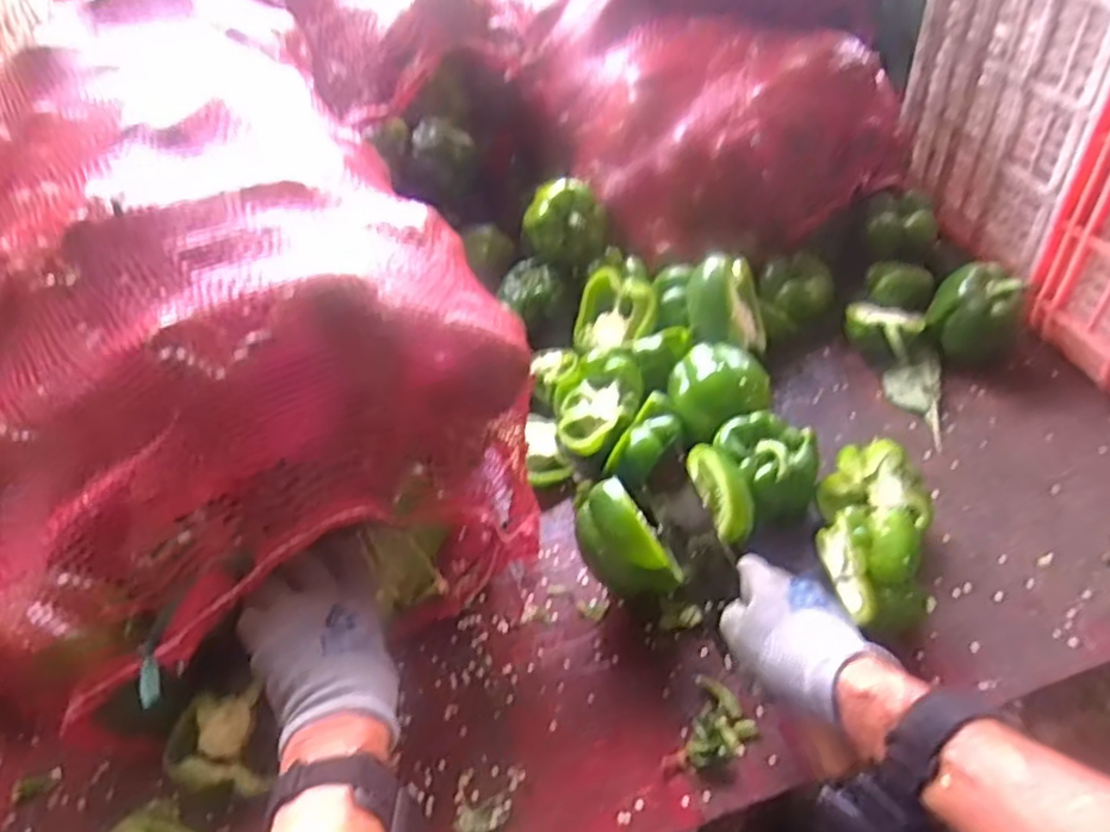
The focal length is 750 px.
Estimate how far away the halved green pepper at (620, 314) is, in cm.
75.2
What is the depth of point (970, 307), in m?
0.692
